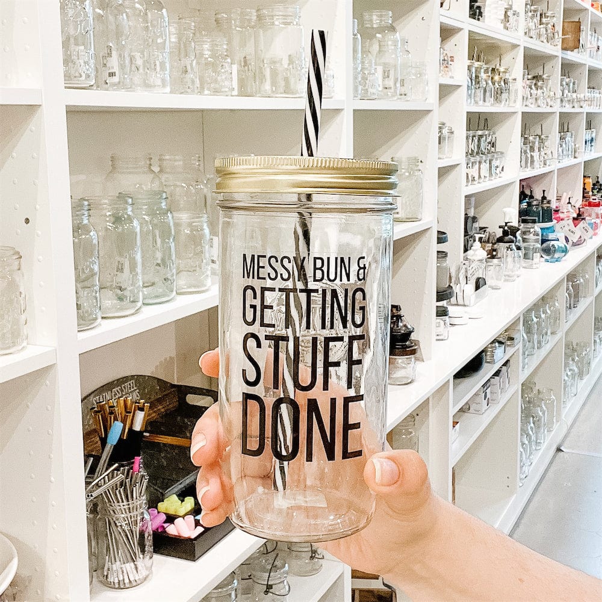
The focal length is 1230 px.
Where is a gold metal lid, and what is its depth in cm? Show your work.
Pixel: (305, 176)
Edge pixels: (217, 174), (395, 177)
Span in the image = √((395 − 217)² + (177 − 174)²) = 178 px
Physical span ≈ 8.3 cm
Depth = focal length × physical span / span in the image = 1230 × 8.3 / 178 = 57.4 cm
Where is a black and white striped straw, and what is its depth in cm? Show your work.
Pixel: (303, 242)
Edge pixels: (281, 488), (321, 29)
Span in the image = √((321 − 281)² + (488 − 29)²) = 461 px
Physical span ≈ 22.4 cm
Depth = focal length × physical span / span in the image = 1230 × 22.4 / 461 = 59.8 cm
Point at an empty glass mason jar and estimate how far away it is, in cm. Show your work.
Pixel: (306, 334)
Edge pixels: (300, 539), (306, 159)
Span in the image = √((306 − 300)² + (539 − 159)²) = 380 px
Physical span ≈ 18.6 cm
Depth = focal length × physical span / span in the image = 1230 × 18.6 / 380 = 60.2 cm
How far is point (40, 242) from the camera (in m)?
0.888
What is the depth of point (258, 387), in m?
0.612
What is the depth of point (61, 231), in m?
0.889
